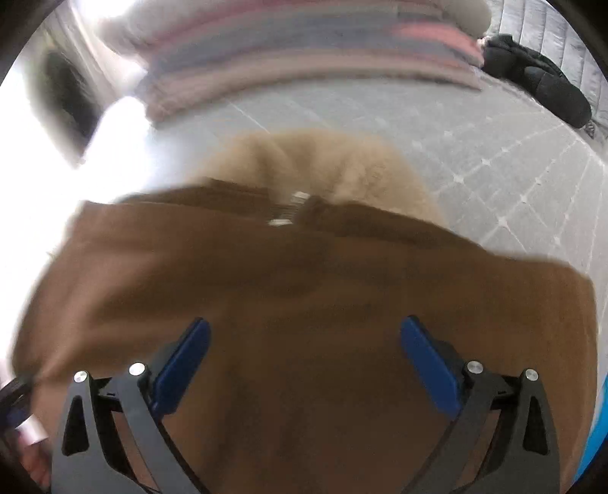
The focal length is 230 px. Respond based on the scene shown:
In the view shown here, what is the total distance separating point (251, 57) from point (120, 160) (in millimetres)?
372

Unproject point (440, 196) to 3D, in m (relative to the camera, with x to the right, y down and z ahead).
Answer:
(0.136, -0.059, 0.202)

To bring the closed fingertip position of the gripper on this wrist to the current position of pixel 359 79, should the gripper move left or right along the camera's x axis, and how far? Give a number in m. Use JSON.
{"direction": "right", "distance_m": 0.111}

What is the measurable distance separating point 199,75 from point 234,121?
23.4cm

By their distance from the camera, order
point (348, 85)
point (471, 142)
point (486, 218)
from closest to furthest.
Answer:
point (486, 218), point (471, 142), point (348, 85)

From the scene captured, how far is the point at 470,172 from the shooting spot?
21.5 cm

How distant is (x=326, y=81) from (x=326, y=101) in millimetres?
117

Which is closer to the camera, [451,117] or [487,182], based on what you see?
[487,182]

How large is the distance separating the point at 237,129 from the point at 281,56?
25.0cm

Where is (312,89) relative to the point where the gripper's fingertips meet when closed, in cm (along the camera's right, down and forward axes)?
(1.4, -34.8, 23.5)

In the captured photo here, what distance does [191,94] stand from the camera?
0.408 metres

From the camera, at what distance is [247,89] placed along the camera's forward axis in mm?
416

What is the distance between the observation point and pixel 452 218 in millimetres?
188

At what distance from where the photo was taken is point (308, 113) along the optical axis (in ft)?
1.025

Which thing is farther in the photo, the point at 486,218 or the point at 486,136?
the point at 486,136

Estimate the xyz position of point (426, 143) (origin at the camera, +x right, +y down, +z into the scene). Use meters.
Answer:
(0.156, -0.143, 0.247)

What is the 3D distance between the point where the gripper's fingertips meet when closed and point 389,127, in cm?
27.7

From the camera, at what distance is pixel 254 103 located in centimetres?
36.5

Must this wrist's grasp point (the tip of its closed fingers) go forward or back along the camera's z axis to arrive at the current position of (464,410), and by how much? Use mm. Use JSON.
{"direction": "back", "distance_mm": 86}

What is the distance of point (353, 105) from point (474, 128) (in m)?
0.205

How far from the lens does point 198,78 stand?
0.388 metres

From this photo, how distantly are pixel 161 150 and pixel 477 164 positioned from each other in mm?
490

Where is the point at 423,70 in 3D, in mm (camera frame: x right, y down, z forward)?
(279, -434, 368)

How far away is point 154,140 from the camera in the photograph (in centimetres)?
37.2

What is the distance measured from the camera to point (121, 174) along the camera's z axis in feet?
1.073

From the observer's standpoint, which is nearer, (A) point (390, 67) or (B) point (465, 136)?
(B) point (465, 136)

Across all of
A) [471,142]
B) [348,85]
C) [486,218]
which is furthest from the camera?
[348,85]
